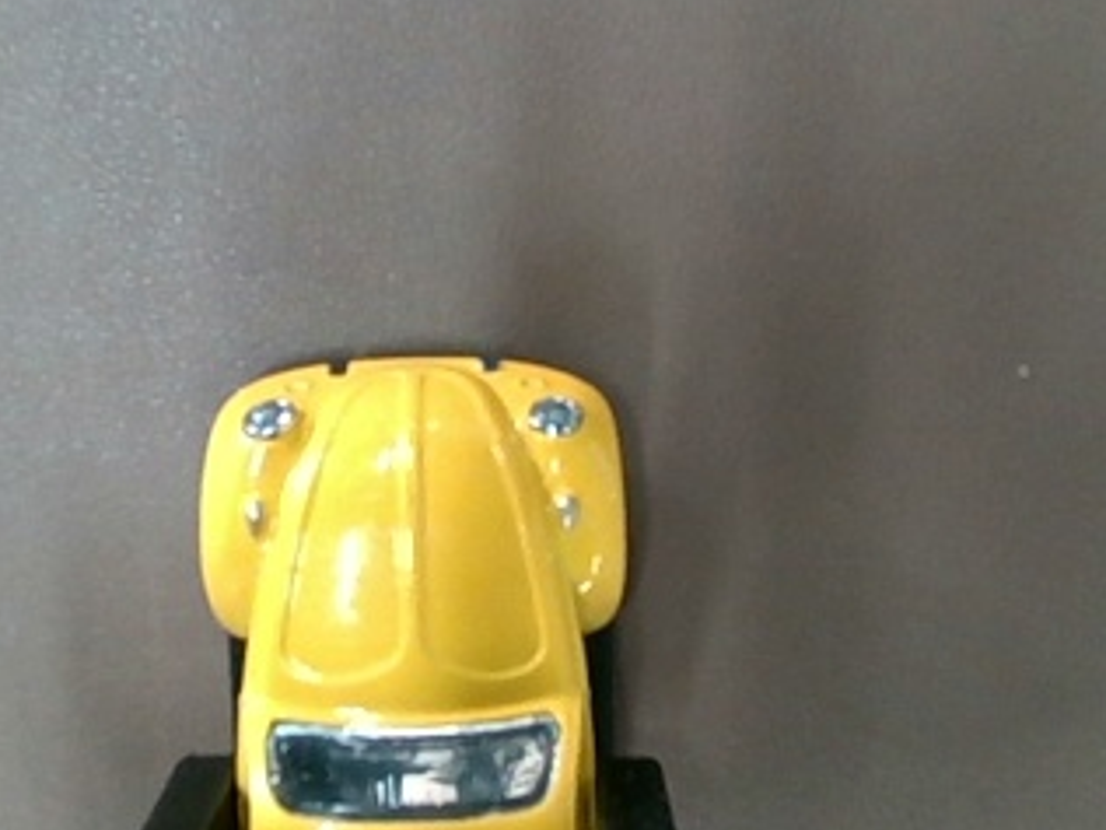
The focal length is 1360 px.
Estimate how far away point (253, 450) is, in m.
0.148
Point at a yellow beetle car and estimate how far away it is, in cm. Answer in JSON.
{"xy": [414, 555], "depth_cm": 14.0}
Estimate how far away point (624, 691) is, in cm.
16.6
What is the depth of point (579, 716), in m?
0.144
